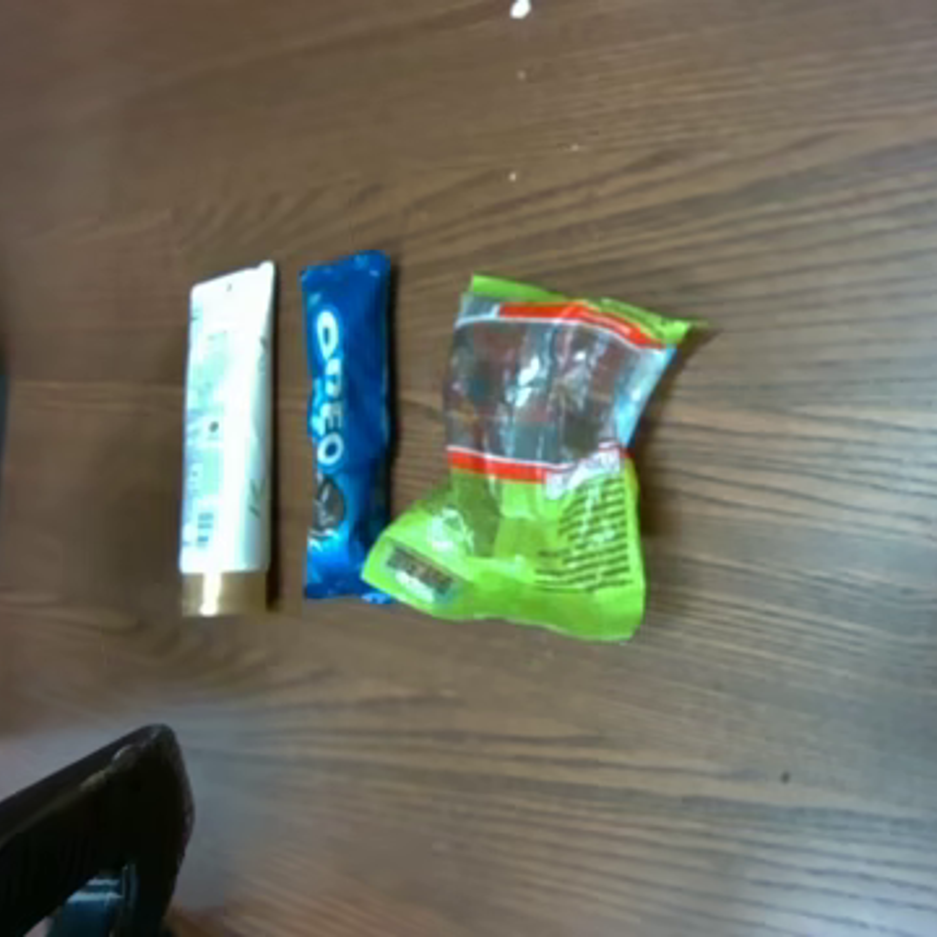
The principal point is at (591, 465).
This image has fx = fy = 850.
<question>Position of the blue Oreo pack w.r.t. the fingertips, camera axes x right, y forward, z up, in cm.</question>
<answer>-13.4, 37.0, 13.4</answer>
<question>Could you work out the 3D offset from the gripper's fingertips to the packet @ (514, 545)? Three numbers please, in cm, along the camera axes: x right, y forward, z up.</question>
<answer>-3.5, 29.2, -0.2</answer>
